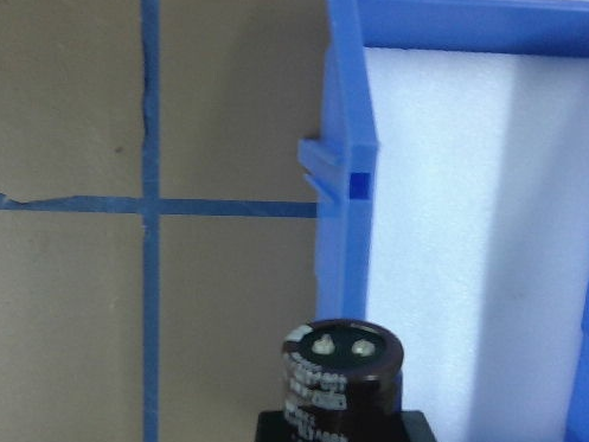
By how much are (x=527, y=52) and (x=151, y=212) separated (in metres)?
0.238

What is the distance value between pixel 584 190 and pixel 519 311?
0.278ft

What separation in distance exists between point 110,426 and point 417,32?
0.308m

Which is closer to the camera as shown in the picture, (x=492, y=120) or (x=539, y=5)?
(x=539, y=5)

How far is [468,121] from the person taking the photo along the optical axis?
316mm

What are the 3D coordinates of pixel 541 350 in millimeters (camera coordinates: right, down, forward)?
(162, 85, 356)

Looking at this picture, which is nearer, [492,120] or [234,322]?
[492,120]

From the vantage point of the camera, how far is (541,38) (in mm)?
298

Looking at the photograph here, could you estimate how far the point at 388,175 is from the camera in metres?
0.317

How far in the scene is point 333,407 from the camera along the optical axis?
127 mm

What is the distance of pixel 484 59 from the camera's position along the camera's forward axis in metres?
0.310

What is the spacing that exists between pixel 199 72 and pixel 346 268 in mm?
163

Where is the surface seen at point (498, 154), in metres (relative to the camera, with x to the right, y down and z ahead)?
(0.120, -0.039, 0.323)

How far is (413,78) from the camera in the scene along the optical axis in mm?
307

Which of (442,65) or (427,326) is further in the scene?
(427,326)

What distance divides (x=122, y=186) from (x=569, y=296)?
0.289 meters

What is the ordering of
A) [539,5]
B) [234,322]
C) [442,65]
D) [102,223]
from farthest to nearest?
[234,322]
[102,223]
[442,65]
[539,5]

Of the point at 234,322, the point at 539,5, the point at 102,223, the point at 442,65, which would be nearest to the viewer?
the point at 539,5

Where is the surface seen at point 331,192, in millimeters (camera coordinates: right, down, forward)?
(16, -13, 245)

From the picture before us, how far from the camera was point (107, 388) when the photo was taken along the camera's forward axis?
1.162 feet

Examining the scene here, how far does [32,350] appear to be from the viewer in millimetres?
343

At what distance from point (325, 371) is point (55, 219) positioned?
0.251 metres

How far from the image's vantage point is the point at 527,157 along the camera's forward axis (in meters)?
0.325
